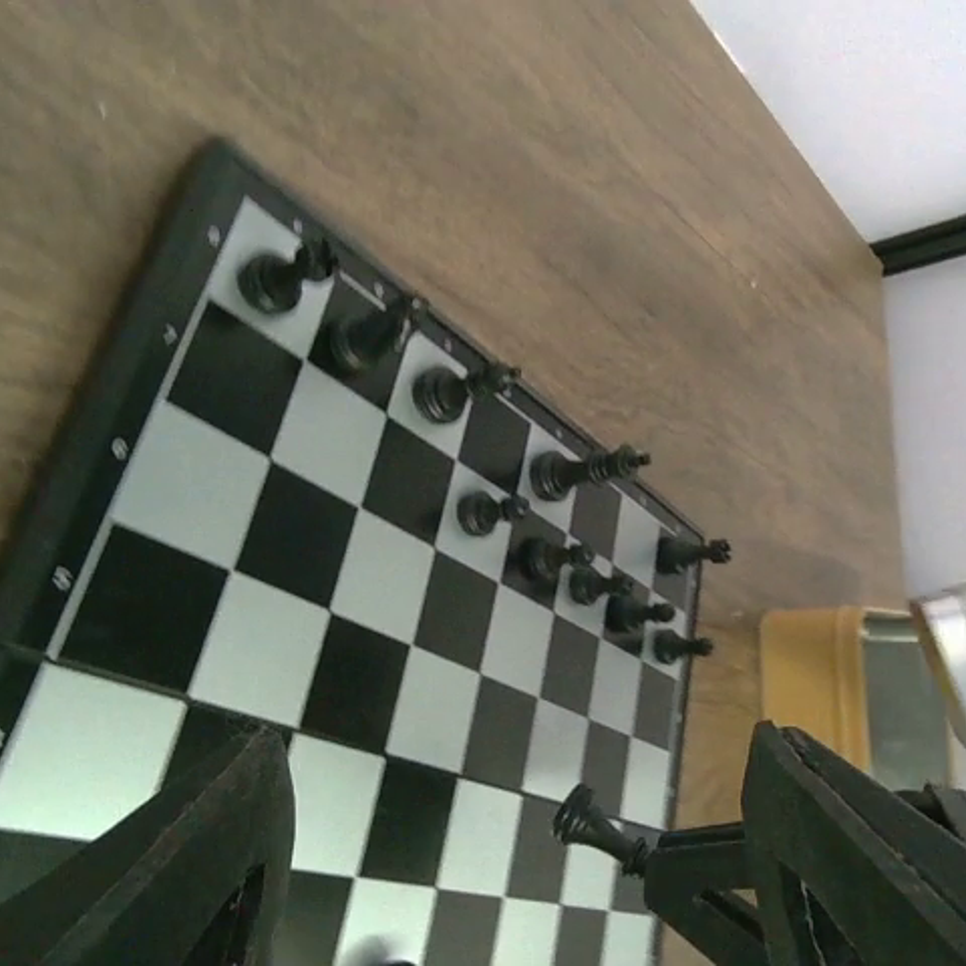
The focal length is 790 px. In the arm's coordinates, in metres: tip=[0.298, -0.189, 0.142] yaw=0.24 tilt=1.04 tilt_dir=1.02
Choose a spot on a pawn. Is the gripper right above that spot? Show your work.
Pawn: at (481, 512)
Where the gripper would land: (101, 727)
Gap right in the image ≈ 0.111 m
Gap up in the image ≈ 0.061 m
Image right, in the arm's axes = (cos(yaw), sin(yaw)) = (cos(0.24), sin(0.24)) = (0.971, 0.238)
Image up, in the arm's axes = (-sin(yaw), cos(yaw)) = (-0.238, 0.971)
Move = gap right × image right + gap up × image up = 0.111 × (0.971, 0.238) + 0.061 × (-0.238, 0.971) = (0.093, 0.086) m
New position = tip + move = (0.298, -0.189) + (0.093, 0.086) = (0.391, -0.103) m
Distance to move = √(0.093² + 0.086²) = 0.127 m
Lined up (within 0.02 m)? 0.127 ≥ 0.02, so no
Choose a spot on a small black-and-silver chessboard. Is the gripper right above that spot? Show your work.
Small black-and-silver chessboard: at (240, 552)
Where the gripper would land: (101, 727)
Gap right in the image ≈ 0.031 m
Gap up in the image ≈ 0.042 m
Image right, in the arm's axes = (cos(yaw), sin(yaw)) = (cos(0.24), sin(0.24)) = (0.971, 0.238)
Image up, in the arm's axes = (-sin(yaw), cos(yaw)) = (-0.238, 0.971)
Move = gap right × image right + gap up × image up = 0.031 × (0.971, 0.238) + 0.042 × (-0.238, 0.971) = (0.020, 0.048) m
New position = tip + move = (0.298, -0.189) + (0.020, 0.048) = (0.318, -0.141) m
Distance to move = √(0.020² + 0.048²) = 0.052 m
Lined up (within 0.02 m)? 0.052 ≥ 0.02, so no
